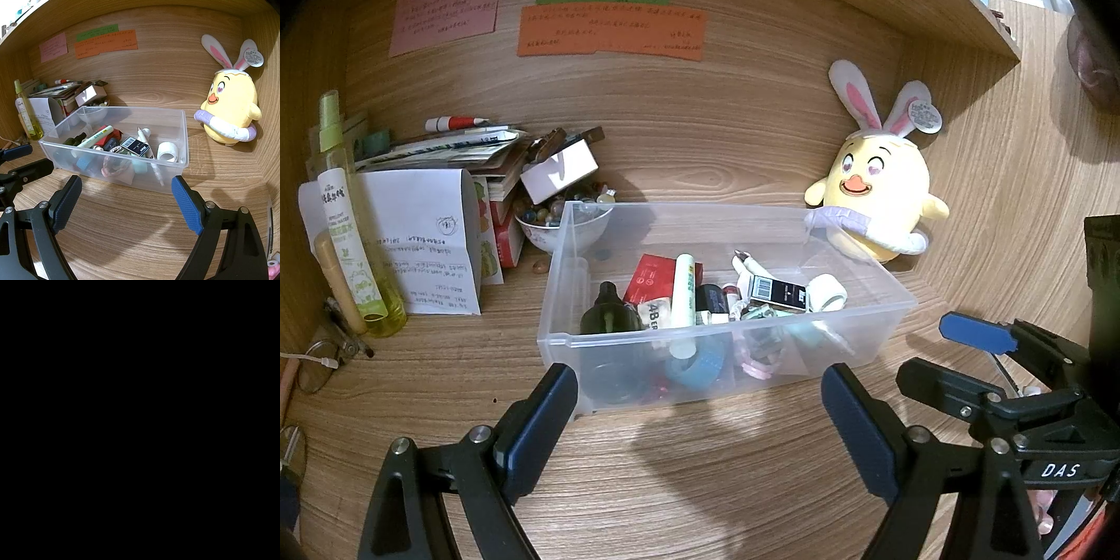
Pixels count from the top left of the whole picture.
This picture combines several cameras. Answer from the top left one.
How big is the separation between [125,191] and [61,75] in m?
0.457

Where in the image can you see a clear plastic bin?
[184, 138]

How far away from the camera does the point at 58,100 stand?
0.327 meters

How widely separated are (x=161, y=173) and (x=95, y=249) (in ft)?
0.453

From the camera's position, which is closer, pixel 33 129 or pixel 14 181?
pixel 14 181

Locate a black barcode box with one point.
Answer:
[134,146]

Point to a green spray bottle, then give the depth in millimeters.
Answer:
(26,112), 293 millimeters

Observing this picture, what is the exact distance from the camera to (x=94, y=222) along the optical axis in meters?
0.159

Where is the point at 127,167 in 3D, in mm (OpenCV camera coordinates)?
(-16, 38, 178)

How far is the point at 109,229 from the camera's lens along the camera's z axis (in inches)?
5.93

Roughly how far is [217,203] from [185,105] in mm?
297

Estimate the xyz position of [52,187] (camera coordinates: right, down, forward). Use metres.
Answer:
(-0.168, 0.094, 0.207)

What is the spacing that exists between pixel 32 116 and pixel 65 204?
0.400 m

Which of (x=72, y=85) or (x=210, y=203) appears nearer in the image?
(x=210, y=203)

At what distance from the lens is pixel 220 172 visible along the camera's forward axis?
8.68 inches

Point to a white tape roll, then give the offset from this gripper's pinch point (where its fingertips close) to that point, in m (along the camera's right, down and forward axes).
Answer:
(168, 151), offset (0.062, -0.019, 0.097)

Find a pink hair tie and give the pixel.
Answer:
[114, 166]

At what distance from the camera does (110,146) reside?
0.258 metres

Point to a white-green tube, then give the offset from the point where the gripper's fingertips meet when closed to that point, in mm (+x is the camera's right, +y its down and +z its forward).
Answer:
[96, 138], offset (-73, -44, 122)

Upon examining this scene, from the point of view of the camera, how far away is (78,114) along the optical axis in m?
0.308

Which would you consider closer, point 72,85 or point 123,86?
point 72,85

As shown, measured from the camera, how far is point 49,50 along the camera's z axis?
1.078 feet

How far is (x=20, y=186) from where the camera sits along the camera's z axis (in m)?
0.081
